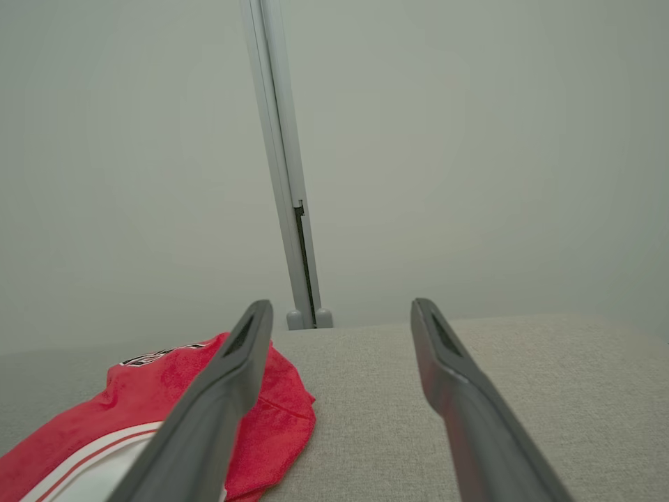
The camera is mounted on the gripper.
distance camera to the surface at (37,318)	887 mm
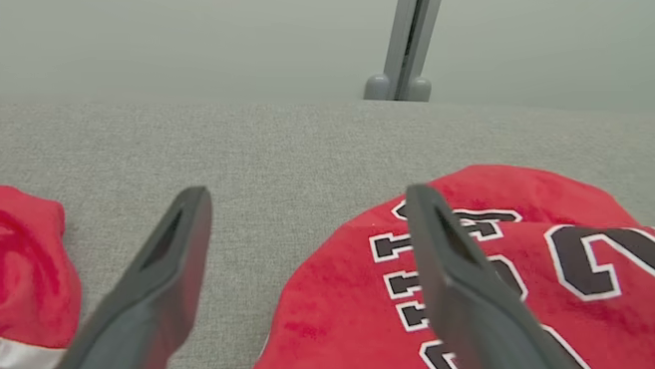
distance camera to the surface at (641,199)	368 mm
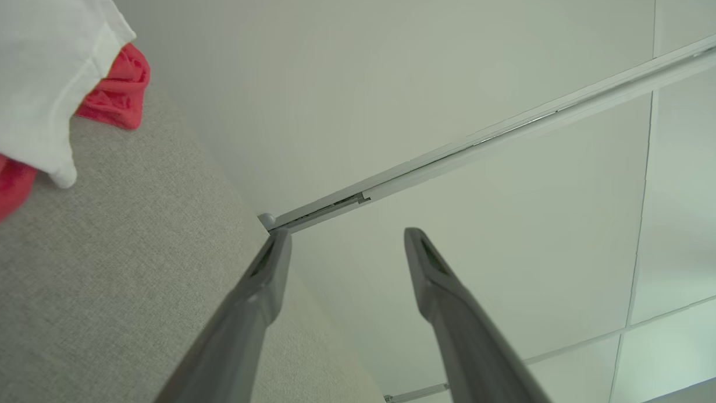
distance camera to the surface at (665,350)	1258 mm
